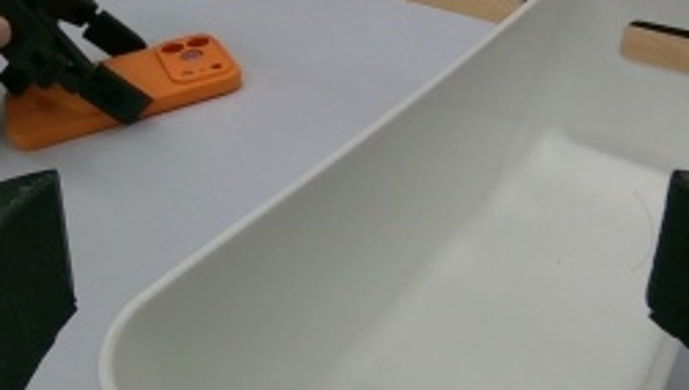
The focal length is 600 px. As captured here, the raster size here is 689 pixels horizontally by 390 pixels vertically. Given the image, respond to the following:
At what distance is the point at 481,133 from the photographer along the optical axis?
10.14 inches

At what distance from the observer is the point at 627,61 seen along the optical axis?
295mm

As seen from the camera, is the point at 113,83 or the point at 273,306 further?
the point at 113,83

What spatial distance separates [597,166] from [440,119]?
5.24 inches

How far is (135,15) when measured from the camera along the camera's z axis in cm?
49.9

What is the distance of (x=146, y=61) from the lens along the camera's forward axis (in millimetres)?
401

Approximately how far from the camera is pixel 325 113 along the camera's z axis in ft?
1.20

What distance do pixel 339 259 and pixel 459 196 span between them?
0.09 m

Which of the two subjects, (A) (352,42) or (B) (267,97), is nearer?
(B) (267,97)

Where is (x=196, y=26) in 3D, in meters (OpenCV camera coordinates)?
(-0.123, -0.139, 0.477)

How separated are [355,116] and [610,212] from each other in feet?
0.49

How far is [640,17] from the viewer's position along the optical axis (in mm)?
279

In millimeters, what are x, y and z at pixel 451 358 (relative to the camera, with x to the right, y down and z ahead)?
(39, 60, 229)

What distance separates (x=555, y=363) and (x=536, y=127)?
0.13 m

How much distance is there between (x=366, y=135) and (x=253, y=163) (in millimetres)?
159

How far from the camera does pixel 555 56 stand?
0.970 ft

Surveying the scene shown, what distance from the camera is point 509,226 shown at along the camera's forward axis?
0.28 meters

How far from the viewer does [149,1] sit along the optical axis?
1.718 ft

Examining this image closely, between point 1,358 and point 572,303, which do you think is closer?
point 1,358

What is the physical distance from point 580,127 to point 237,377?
0.23m

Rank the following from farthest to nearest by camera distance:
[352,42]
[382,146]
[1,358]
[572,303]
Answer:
1. [352,42]
2. [572,303]
3. [382,146]
4. [1,358]

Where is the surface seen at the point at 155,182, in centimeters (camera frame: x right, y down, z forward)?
(-10.4, -0.7, 32.1)

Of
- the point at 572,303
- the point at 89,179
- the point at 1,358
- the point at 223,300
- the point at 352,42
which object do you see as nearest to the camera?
the point at 1,358
